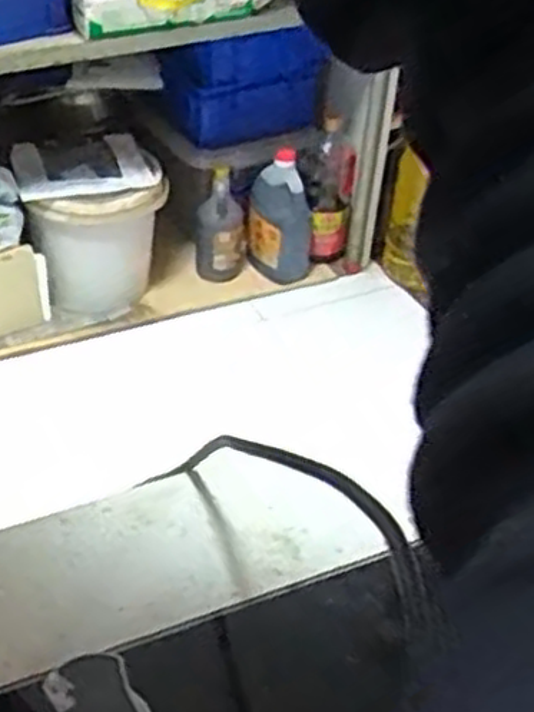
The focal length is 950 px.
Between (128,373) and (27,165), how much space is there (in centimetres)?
57.6

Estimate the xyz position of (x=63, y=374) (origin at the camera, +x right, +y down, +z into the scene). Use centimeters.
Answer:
(-44.1, 4.2, 204.2)

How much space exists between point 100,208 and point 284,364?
0.475 meters

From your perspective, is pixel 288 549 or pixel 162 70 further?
pixel 162 70

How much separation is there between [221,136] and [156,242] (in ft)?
0.760

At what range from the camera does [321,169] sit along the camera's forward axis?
1.742 metres

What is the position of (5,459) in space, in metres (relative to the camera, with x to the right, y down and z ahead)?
(-0.578, 0.230, 2.074)

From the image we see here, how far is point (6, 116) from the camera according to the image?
5.535 ft

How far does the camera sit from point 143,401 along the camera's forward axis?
1987 millimetres

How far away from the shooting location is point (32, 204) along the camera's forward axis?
1573 millimetres

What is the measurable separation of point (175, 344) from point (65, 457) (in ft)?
1.233

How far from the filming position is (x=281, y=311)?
180.3cm

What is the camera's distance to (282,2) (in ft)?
4.546

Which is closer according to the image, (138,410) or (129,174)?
(129,174)

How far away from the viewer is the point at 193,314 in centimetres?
187.8

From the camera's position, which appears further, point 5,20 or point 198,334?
point 198,334

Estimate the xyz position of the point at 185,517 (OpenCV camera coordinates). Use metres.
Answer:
(-0.034, 0.067, 0.401)

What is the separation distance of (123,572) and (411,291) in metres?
1.469

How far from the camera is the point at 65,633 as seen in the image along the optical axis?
0.352 meters

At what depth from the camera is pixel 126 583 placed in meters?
0.373

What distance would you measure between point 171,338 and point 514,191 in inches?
69.41

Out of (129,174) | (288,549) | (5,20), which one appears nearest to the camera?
(288,549)

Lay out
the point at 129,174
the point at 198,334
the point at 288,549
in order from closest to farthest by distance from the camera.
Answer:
the point at 288,549
the point at 129,174
the point at 198,334
